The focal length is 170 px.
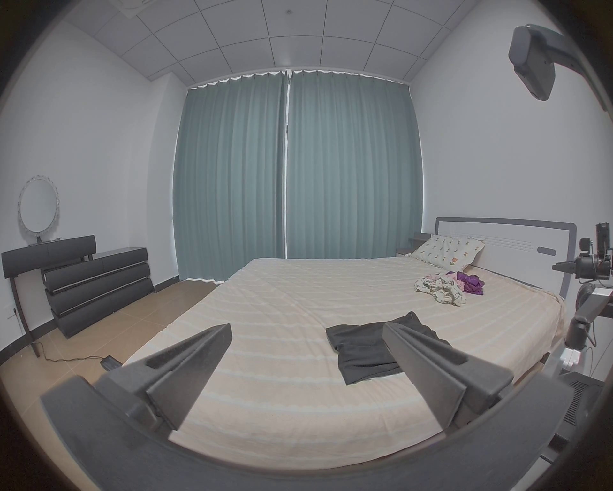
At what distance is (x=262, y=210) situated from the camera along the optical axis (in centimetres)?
187.5

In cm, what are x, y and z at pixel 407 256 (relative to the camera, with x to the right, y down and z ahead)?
(109.2, 11.9, 161.7)

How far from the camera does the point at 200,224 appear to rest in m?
1.87

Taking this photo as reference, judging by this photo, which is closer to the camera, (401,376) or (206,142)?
(401,376)

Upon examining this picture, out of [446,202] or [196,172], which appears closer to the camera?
[446,202]

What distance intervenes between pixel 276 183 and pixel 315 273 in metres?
1.21

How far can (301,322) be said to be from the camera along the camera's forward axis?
0.57m

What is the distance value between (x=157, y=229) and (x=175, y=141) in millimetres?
1226

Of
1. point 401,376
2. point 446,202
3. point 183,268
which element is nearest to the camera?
point 401,376

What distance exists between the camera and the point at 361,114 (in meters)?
1.72

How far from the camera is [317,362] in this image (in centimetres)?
37.9

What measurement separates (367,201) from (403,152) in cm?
87.2

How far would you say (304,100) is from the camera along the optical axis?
5.528ft

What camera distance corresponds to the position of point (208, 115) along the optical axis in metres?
1.67

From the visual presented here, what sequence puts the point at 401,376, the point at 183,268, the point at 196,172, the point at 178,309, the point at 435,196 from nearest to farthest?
the point at 401,376, the point at 178,309, the point at 435,196, the point at 196,172, the point at 183,268

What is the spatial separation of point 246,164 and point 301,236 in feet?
3.56

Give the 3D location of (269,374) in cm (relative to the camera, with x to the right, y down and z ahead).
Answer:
(-8.9, 31.2, 33.5)

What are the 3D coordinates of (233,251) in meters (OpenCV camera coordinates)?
(-0.890, 0.069, 1.935)

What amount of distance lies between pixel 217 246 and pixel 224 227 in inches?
10.63

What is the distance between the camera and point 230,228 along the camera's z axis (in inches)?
74.64

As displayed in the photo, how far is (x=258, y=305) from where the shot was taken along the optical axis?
0.68 metres

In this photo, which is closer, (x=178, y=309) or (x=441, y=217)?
(x=178, y=309)

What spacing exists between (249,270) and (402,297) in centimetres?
101.5
